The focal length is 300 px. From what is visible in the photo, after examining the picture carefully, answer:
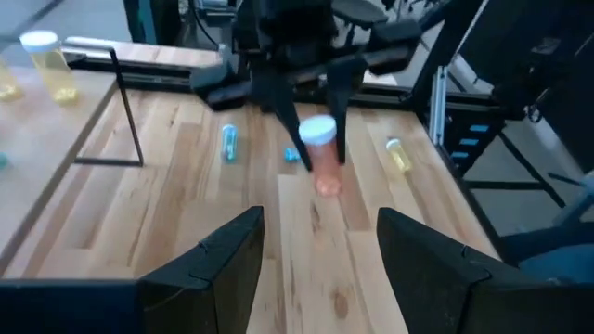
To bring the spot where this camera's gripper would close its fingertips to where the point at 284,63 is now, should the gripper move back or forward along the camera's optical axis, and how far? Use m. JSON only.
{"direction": "forward", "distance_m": 0.134}

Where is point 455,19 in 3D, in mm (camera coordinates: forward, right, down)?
(525, 276, -266)

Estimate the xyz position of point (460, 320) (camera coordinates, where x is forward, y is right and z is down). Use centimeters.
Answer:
(6.3, 3.4, 3.2)

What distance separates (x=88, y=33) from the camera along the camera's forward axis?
7.412ft

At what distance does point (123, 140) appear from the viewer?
46.7 centimetres

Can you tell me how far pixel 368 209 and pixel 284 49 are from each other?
290 millimetres

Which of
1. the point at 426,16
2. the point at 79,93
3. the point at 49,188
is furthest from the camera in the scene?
the point at 426,16

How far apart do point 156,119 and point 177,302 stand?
53.5 centimetres

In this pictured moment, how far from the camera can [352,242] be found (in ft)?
1.34

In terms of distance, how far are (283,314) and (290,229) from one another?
0.11m

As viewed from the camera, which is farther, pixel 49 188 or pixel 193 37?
pixel 193 37

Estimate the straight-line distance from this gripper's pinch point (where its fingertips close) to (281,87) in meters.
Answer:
0.16

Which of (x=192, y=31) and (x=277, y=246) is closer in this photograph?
(x=277, y=246)

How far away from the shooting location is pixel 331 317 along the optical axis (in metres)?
0.33

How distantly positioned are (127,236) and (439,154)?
0.53m

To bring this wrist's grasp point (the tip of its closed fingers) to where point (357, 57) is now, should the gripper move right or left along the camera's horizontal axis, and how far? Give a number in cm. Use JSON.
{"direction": "right", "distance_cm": 3.8}

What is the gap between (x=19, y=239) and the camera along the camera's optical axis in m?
0.20

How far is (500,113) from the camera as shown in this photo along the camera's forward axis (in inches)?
27.28

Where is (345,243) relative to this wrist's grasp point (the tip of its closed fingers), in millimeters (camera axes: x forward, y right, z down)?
(295, 53, 81)

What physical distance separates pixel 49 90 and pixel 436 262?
36.0cm

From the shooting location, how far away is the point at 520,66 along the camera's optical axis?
0.67m

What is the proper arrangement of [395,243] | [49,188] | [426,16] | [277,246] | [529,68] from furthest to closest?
1. [529,68]
2. [426,16]
3. [277,246]
4. [49,188]
5. [395,243]

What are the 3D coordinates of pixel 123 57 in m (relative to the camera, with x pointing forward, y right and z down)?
(0.615, -0.362, -0.232)

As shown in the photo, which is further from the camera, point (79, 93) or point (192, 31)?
point (192, 31)

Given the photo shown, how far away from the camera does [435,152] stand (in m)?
0.58

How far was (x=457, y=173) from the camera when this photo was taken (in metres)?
0.54

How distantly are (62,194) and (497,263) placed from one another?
0.47 metres
